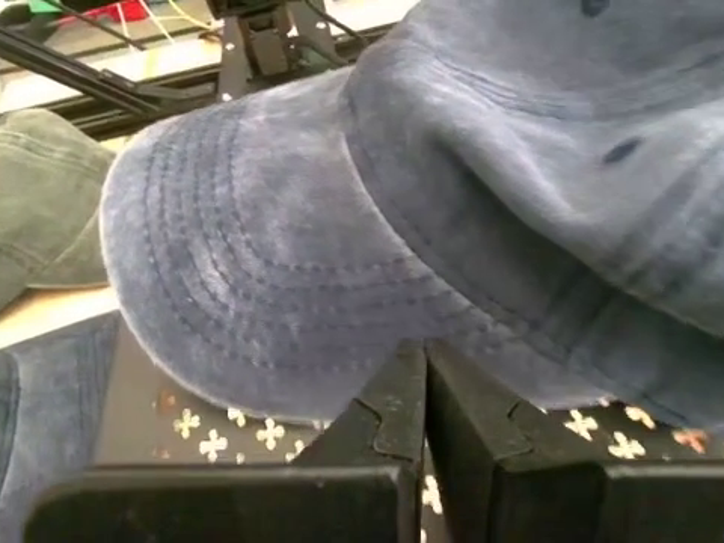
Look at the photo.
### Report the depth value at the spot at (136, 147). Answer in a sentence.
Relative to the camera, the spot at (136, 147) sits at a depth of 16.1cm.

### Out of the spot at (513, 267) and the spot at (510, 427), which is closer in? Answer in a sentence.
Comparing the spot at (513, 267) with the spot at (510, 427), the nearer to the camera is the spot at (510, 427).

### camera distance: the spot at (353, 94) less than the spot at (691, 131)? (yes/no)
No

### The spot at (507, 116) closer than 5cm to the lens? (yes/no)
No

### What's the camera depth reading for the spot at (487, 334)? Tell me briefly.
From the lens, the spot at (487, 334) is about 11.8cm away.

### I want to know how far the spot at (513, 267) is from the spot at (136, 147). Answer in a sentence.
The direct distance between the spot at (513, 267) and the spot at (136, 147) works out to 12.5cm.

